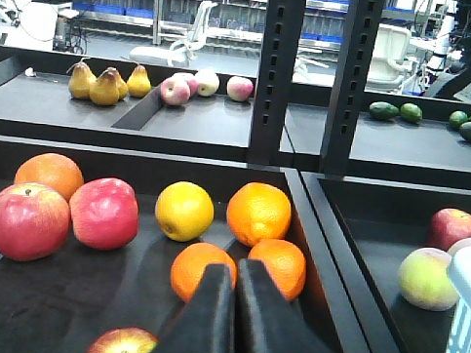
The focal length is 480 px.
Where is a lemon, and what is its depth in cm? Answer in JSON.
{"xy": [183, 208], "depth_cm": 65.7}
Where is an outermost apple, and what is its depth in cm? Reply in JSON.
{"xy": [119, 350], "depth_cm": 37.5}
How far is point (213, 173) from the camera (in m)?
0.818
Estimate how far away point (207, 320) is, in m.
0.088
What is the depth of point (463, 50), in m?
2.486
